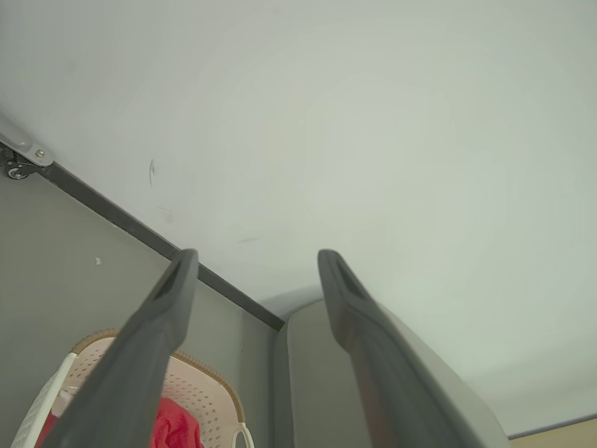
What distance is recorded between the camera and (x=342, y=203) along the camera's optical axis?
0.659 meters

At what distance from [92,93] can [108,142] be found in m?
0.088

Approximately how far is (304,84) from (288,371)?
0.609m

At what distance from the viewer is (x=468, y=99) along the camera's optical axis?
0.560m

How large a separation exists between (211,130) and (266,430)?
67.1 cm

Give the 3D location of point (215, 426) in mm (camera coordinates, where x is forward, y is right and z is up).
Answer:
(458, -134, -332)

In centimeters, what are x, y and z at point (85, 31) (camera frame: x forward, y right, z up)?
(43.6, -33.5, 30.7)

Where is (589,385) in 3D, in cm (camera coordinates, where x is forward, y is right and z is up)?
(120.4, 114.9, -63.6)

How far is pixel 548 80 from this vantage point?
553 millimetres

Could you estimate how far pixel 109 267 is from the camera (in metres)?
0.567

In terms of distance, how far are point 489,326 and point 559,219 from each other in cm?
37.9

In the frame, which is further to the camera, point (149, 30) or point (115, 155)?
point (115, 155)

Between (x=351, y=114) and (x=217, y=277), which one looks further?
(x=217, y=277)

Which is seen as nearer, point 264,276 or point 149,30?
point 149,30

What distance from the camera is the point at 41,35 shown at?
1.400ft

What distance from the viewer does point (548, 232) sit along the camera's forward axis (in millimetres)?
741

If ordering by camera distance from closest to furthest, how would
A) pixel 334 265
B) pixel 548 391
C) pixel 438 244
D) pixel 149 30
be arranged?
1. pixel 334 265
2. pixel 149 30
3. pixel 438 244
4. pixel 548 391

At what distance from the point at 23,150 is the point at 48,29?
0.683ft

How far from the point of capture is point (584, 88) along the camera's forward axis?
568 mm

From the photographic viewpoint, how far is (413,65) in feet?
1.715

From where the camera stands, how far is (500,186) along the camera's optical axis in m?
0.662

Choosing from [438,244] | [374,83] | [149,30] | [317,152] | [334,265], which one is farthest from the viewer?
[438,244]

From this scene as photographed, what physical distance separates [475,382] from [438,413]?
4.476 feet
